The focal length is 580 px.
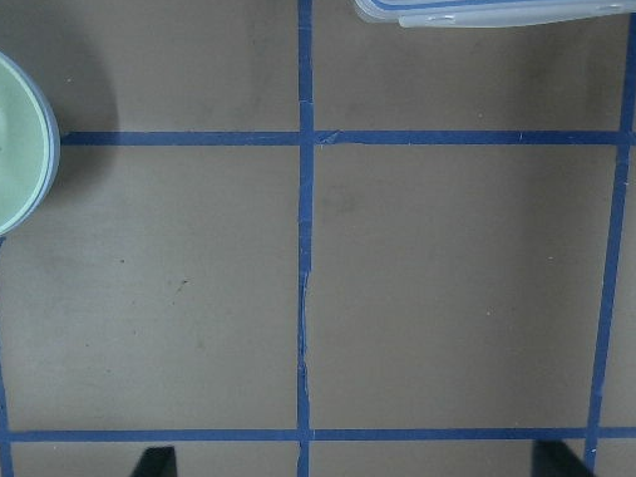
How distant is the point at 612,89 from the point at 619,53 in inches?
1.02

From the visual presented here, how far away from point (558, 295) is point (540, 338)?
0.037 metres

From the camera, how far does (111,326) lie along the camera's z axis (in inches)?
18.10

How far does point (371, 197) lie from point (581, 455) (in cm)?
28.3

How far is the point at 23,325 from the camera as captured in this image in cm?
45.8

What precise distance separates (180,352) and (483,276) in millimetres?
248

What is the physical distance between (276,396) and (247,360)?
38 millimetres

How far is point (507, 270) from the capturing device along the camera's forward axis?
45.7cm

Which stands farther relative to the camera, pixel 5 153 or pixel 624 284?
pixel 624 284

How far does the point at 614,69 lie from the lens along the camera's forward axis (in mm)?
433

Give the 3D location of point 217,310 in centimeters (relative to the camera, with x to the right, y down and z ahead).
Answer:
(-7.9, 5.7, 46.0)

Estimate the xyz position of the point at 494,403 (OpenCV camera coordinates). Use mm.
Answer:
(145, 135, 479)

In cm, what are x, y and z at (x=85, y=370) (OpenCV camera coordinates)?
(-18.7, 10.7, 46.6)

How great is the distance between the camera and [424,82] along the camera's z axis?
430 mm

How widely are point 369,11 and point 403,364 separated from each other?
26.7 cm

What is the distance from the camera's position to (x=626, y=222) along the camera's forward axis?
45.4 cm

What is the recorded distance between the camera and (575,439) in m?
0.488

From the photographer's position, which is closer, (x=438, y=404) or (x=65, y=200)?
(x=65, y=200)

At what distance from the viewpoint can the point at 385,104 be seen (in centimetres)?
43.3

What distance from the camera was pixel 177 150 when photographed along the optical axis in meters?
0.437
